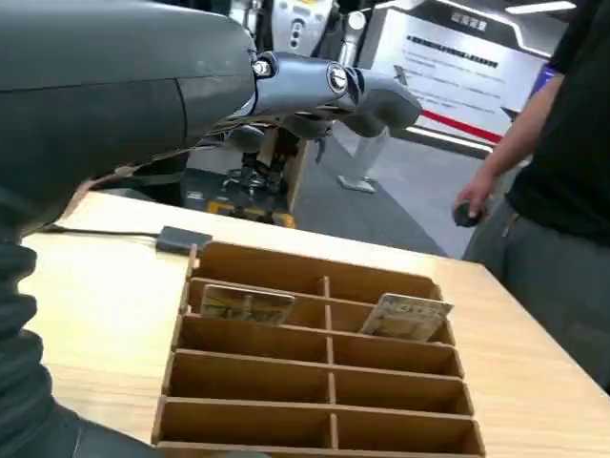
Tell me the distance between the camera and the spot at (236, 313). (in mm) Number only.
266

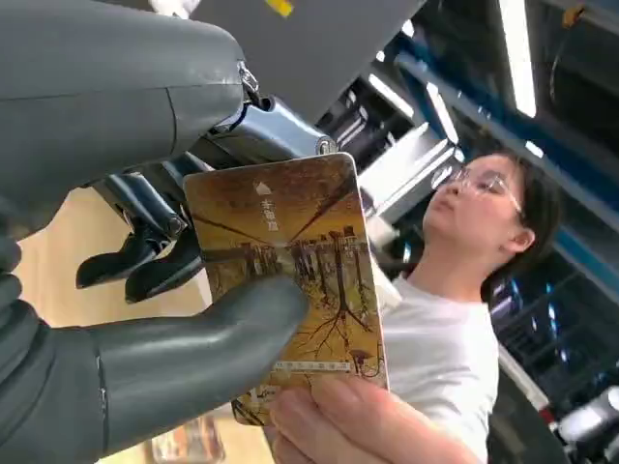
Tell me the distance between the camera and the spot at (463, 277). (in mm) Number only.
717

